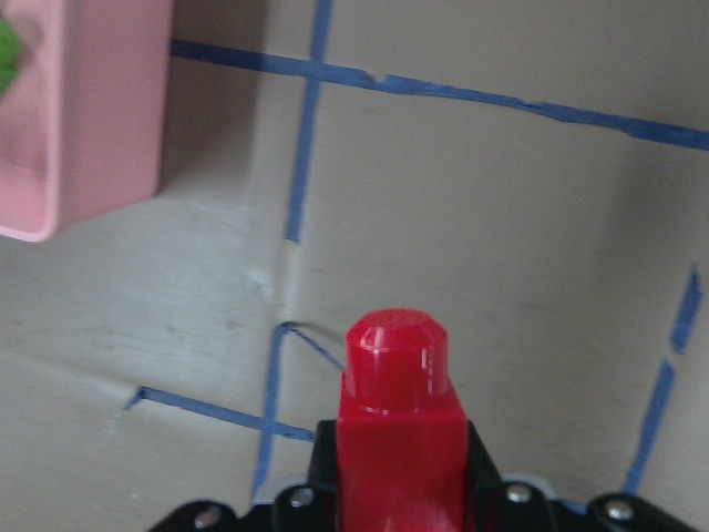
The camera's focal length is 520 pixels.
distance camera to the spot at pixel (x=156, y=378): 372 mm
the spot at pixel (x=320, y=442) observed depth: 142 mm
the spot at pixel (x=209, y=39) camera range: 308 mm
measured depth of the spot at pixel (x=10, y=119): 342 mm
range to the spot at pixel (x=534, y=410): 327 mm
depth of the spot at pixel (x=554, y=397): 322 mm
